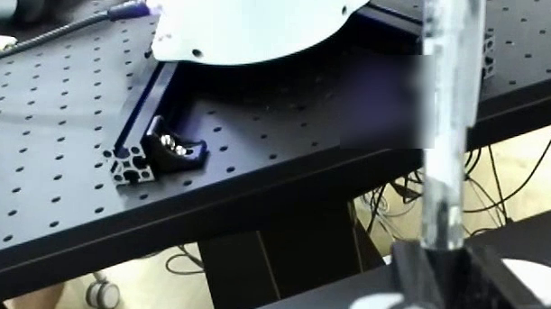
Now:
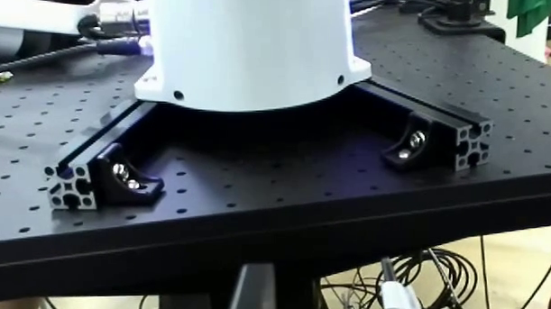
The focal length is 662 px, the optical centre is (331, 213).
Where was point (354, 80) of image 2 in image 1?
[356, 7]
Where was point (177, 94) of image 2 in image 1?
[195, 52]
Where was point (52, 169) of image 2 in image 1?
[109, 151]
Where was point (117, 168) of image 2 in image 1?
[164, 139]
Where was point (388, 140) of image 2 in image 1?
[396, 64]
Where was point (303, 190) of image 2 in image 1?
[332, 131]
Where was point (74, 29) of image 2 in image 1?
out of view
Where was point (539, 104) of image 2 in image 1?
out of view
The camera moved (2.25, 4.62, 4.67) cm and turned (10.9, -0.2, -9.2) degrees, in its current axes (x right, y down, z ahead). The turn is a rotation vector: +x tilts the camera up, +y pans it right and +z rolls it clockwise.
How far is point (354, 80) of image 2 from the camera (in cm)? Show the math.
Match in image 1: (356, 7)
Lens distortion: small
Without the rotation = (356, 7) rotated by (-10.9, 0.2, 9.2) degrees = (379, 145)
Shift in y = 145 - 80 = 65 px
Pixels from centre = 145 - 213 = -68 px
Depth = (focal length * move down - pixels from centre * move ahead) / shift = (662 * 4.62 - (-68) * 4.67) / 65 = (3058.44 - (-317.56)) / 65 = 3376 / 65 = 51.9 cm
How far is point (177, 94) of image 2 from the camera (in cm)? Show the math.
Match in image 1: (195, 52)
Lens distortion: small
Without the rotation = (195, 52) rotated by (-10.9, 0.2, 9.2) degrees = (218, 162)
Shift in y = 162 - 94 = 68 px
Pixels from centre = 162 - 213 = -51 px
Depth = (focal length * move down - pixels from centre * move ahead) / shift = (662 * 4.62 - (-51) * 4.67) / 68 = (3058.44 - (-238.17)) / 68 = 3296.61 / 68 = 48.5 cm
